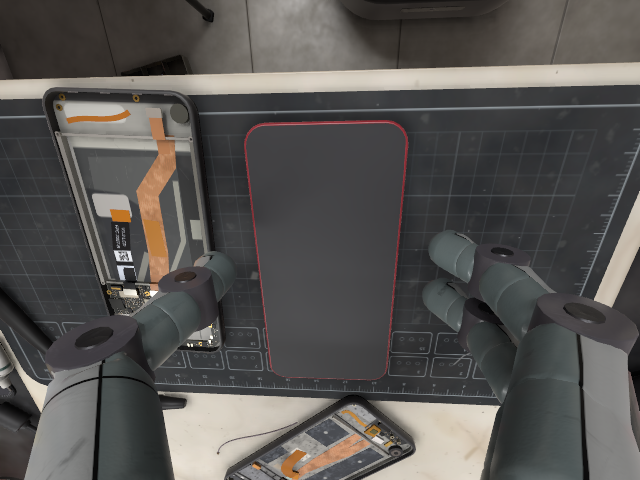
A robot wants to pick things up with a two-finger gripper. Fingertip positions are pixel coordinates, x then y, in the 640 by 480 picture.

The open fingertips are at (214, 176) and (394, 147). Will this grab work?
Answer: No

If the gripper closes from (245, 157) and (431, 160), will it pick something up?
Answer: No

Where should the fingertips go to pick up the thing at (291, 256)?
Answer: [[249, 269], [407, 271]]

